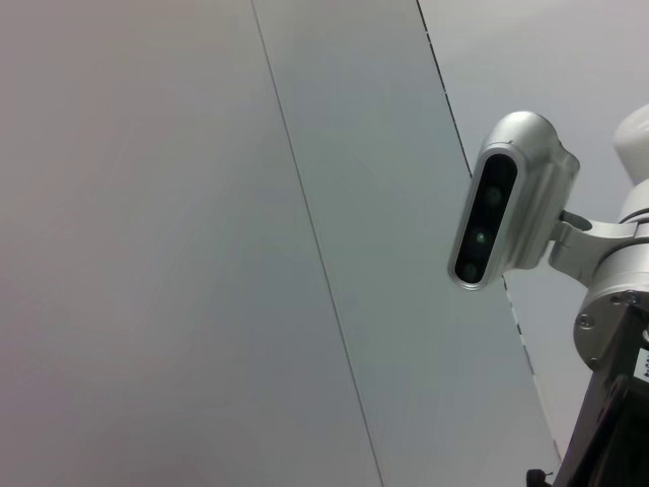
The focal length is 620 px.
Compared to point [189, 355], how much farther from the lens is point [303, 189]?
0.146 metres.
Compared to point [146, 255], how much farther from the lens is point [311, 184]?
0.160 metres.
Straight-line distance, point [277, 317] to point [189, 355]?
0.099 metres.
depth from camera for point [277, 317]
0.543 metres.
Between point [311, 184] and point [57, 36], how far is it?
0.265 metres.
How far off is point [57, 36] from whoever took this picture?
0.459 metres.
